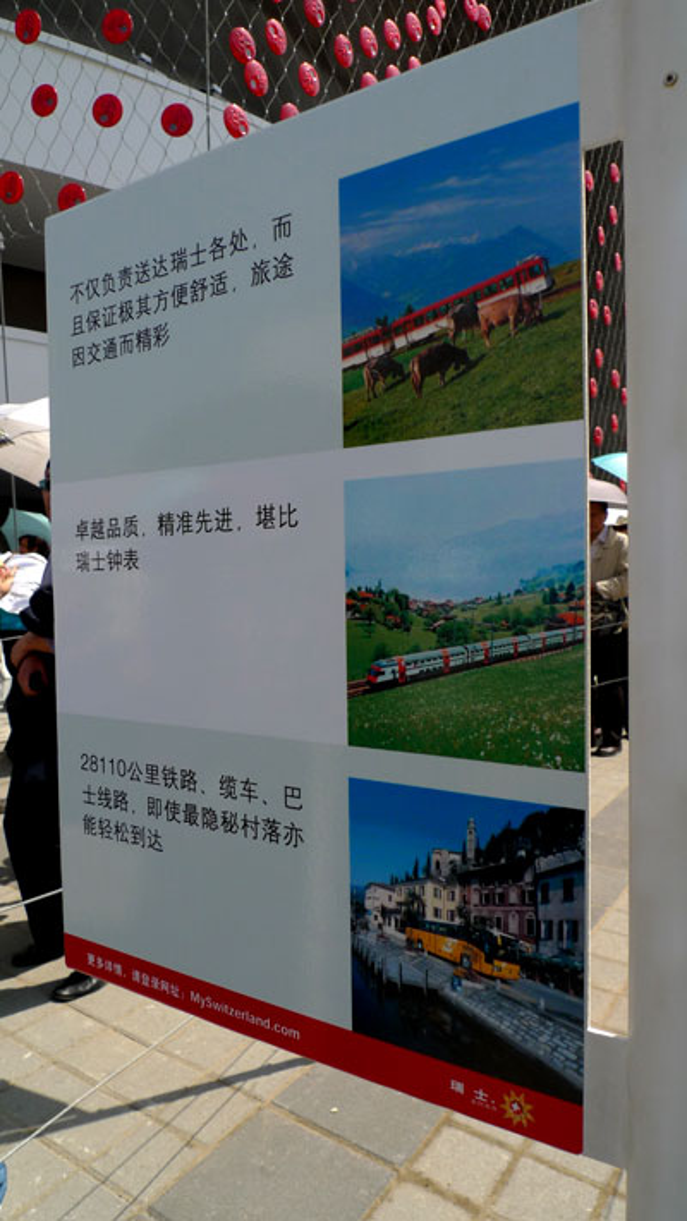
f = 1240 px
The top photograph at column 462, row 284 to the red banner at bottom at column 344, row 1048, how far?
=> Approximately 94.9 centimeters.
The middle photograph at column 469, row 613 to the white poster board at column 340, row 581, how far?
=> Approximately 18.3 centimeters.
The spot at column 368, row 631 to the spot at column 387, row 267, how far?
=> Approximately 43.2 centimeters.
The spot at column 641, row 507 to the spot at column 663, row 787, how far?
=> Approximately 29.4 centimeters.
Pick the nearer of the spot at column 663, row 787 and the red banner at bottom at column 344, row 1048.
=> It looks like the spot at column 663, row 787 is nearer.
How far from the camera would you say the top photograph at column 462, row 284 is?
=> I'd estimate 139.9 centimeters.
